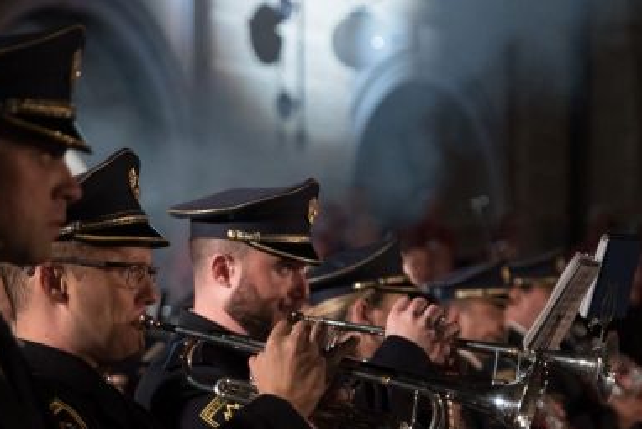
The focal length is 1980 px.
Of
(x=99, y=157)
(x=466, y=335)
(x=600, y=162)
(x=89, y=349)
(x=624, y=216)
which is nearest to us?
(x=89, y=349)

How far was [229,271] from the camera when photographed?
5634 millimetres

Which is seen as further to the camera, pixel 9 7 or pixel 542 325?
pixel 9 7

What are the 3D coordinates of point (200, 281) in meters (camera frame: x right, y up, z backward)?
(-0.34, -0.19, -5.68)

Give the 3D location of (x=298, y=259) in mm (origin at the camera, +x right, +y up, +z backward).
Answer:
(-65, -129, -5659)

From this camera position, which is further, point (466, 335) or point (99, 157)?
point (99, 157)

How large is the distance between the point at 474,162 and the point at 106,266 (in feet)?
48.9

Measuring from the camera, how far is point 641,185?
21.1m

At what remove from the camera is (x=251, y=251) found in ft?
18.4

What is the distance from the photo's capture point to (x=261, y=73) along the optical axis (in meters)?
16.0

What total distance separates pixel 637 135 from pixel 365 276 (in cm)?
1450

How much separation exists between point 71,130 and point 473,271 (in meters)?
5.34

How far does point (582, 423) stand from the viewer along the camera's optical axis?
9.21 meters

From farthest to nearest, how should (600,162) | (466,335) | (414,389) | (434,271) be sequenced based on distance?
(600,162) → (434,271) → (466,335) → (414,389)

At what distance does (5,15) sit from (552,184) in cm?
809

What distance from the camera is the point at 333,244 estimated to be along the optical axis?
38.1 ft

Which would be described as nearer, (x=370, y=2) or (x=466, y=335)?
(x=466, y=335)

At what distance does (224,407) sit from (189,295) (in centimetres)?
193

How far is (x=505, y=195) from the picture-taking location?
765 inches

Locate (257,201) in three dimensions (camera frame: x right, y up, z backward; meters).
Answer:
(-0.18, 0.04, -5.64)

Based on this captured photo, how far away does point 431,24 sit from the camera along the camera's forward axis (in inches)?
718

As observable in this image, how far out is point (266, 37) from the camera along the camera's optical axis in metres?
16.0

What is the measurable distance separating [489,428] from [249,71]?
319 inches
